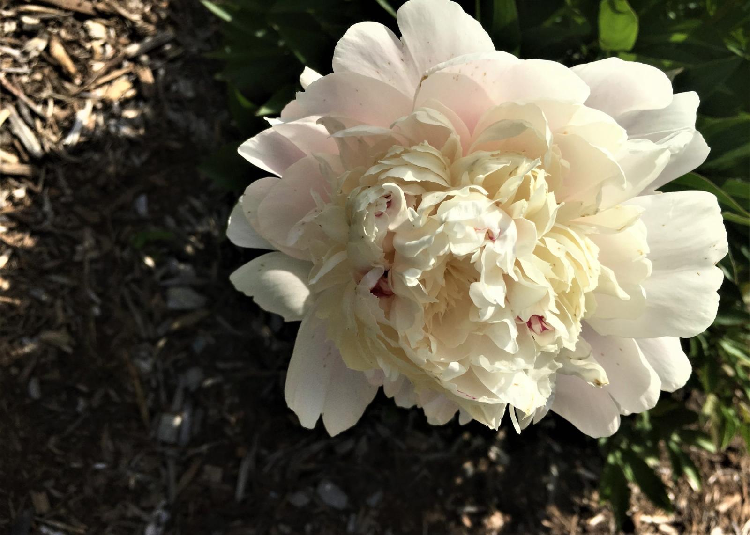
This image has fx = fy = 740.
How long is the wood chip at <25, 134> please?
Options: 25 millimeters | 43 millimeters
43 millimeters
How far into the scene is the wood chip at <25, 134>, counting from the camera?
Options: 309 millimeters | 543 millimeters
543 millimeters
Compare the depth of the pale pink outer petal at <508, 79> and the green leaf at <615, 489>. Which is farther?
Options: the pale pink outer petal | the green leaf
the green leaf
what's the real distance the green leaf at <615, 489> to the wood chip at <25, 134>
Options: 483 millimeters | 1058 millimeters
483 millimeters
